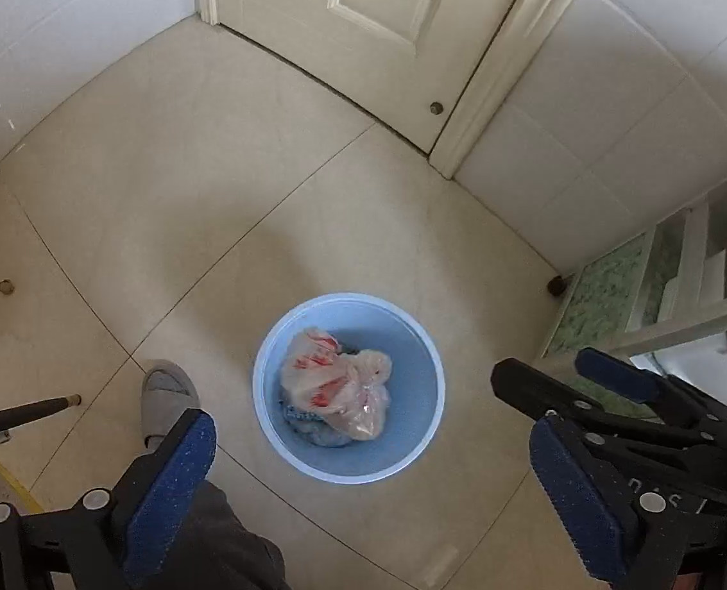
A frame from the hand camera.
The camera's distance to the point at (482, 379) comes out to 751 millimeters.
The distance from the camera to the point at (423, 185) is 828 millimeters.
The z-distance from the camera to the point at (184, 244) is 699 millimeters.
